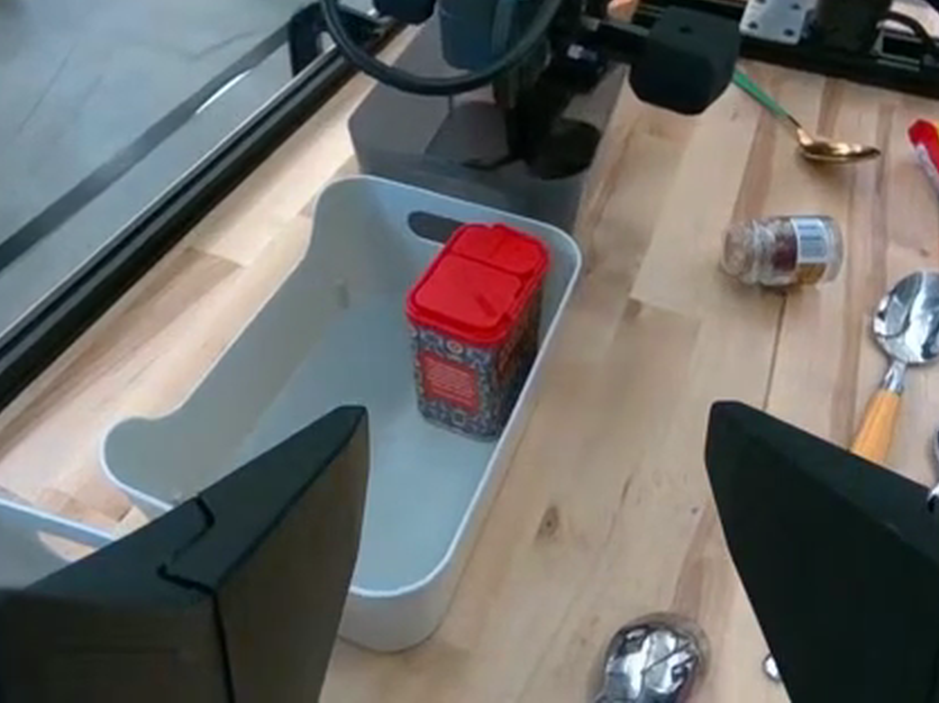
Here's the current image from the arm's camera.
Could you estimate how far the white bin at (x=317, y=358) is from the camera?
About 39.4 centimetres.

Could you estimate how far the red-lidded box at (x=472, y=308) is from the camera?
About 30.8 centimetres.

